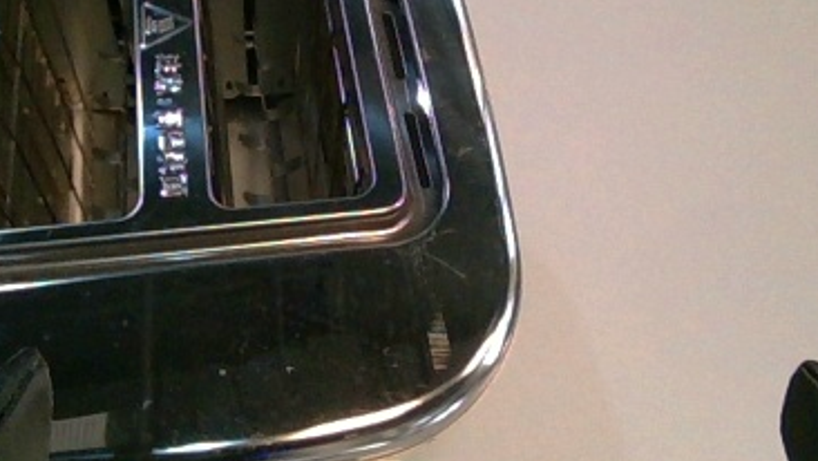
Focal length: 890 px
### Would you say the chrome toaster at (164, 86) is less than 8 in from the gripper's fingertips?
yes

